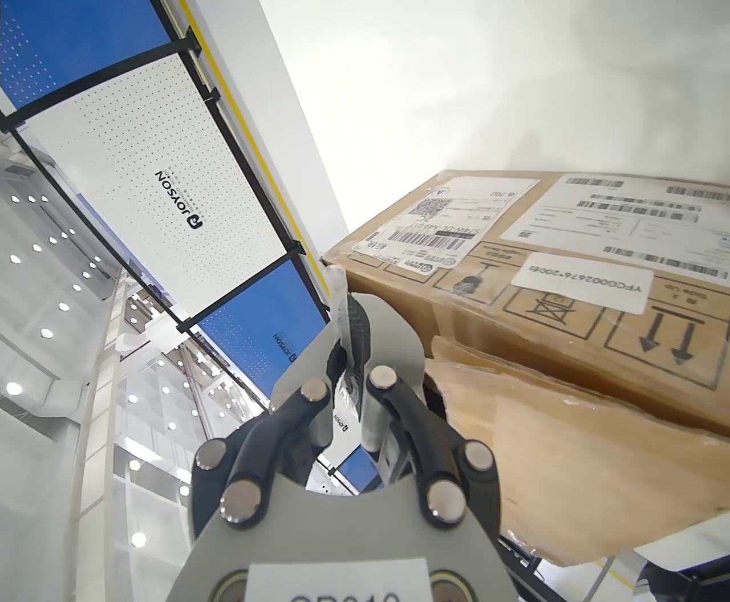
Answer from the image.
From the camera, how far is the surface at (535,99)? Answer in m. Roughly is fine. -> About 0.17 m.
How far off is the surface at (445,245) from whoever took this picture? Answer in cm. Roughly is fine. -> Somewhere near 17 cm.
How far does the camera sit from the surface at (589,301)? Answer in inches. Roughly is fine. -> Looks like 5 in.
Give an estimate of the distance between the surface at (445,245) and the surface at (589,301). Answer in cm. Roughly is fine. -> It comes to 8 cm.
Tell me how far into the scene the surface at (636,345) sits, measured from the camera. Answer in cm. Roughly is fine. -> Around 10 cm.
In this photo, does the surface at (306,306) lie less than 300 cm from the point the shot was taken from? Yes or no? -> yes
